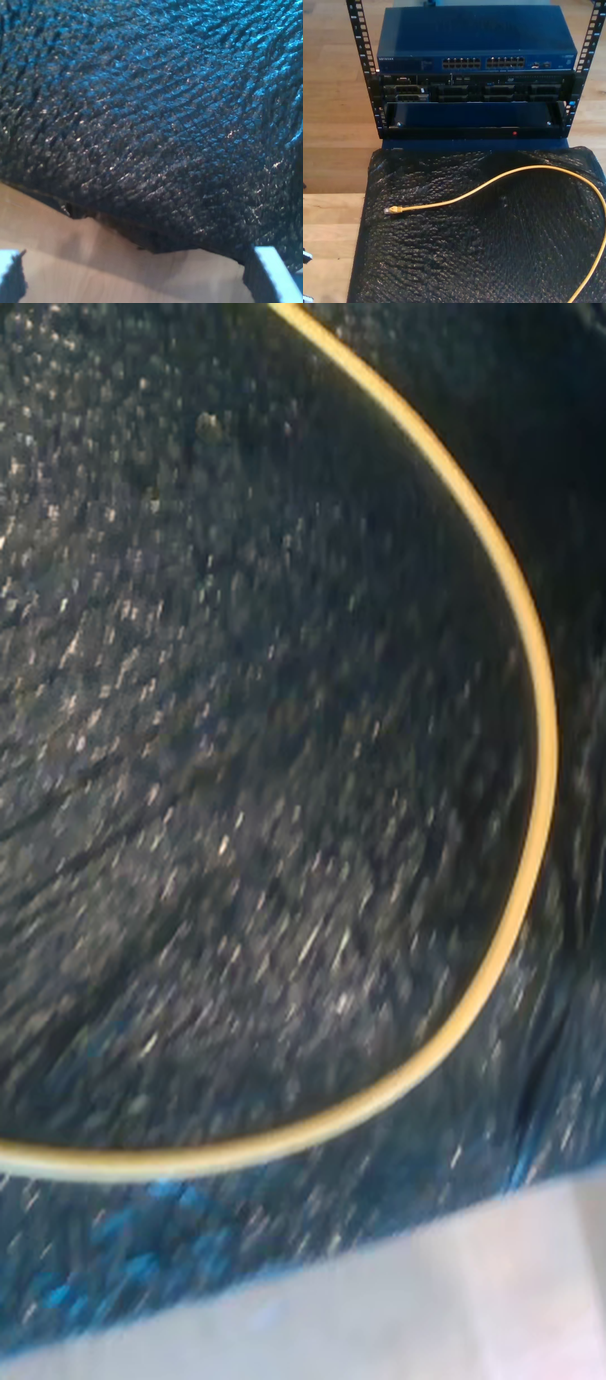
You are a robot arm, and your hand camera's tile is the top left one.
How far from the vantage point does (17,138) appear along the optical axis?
233mm

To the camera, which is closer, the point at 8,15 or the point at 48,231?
the point at 8,15

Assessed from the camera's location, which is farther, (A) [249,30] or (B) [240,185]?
(A) [249,30]

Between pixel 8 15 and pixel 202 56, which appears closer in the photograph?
pixel 8 15

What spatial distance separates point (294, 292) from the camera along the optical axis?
10.1 cm

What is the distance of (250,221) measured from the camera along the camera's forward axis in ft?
0.837

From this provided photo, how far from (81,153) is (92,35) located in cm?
8.9

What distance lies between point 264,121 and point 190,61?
7.2 cm

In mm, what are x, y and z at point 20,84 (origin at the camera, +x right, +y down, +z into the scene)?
(-82, -42, 244)

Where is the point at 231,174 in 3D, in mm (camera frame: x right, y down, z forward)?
(54, 16, 261)

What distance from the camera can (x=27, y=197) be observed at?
0.315 m

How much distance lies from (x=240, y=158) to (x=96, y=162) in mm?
99

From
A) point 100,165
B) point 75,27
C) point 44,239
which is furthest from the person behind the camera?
point 44,239

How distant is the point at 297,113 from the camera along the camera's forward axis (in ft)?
1.010

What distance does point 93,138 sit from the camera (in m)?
0.245

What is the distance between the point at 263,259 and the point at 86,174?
14.5 centimetres

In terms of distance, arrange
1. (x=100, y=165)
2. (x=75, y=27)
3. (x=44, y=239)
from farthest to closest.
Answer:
(x=44, y=239) → (x=75, y=27) → (x=100, y=165)

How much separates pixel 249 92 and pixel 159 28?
0.275ft

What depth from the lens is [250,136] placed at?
0.908ft

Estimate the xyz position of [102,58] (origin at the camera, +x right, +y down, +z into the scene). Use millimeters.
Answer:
(-34, -64, 268)

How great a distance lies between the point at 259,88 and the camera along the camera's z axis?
0.987 feet

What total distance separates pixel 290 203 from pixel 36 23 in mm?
214

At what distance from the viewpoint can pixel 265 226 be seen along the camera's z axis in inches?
10.15
